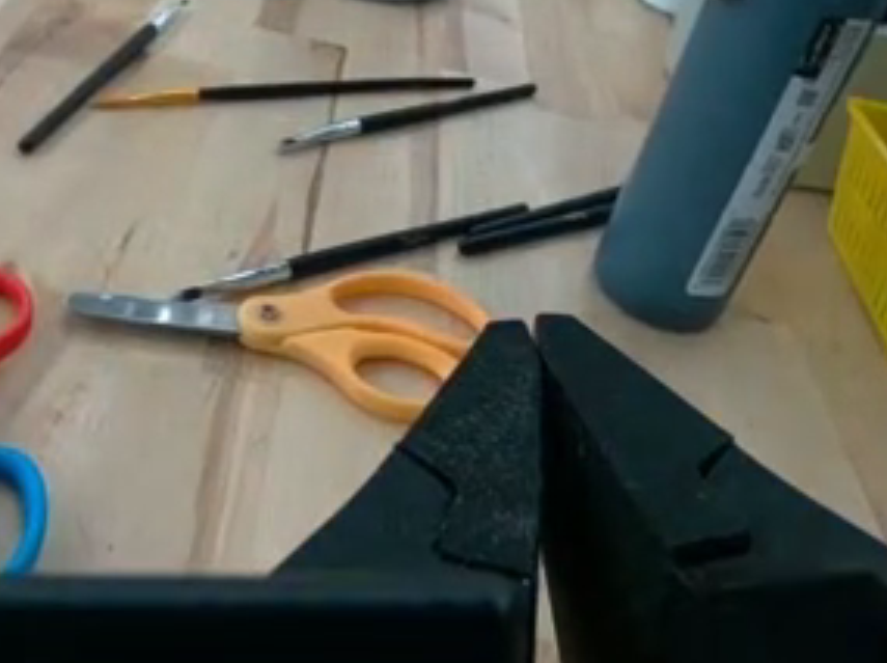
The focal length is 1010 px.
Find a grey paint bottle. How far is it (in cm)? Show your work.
Pixel: (779, 35)
Endpoints: (688, 48), (822, 120)
Span in the image = √((822 - 688)² + (120 - 48)²) = 152 px
Physical span ≈ 4.5 cm
Distance = focal length · physical span / span in the image = 1010 · 4.5 / 152 = 29.9 cm
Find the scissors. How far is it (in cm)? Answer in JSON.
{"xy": [294, 325], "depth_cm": 29.2}
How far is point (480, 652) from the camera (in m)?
0.036
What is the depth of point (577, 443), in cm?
8.0
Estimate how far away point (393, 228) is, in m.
0.354
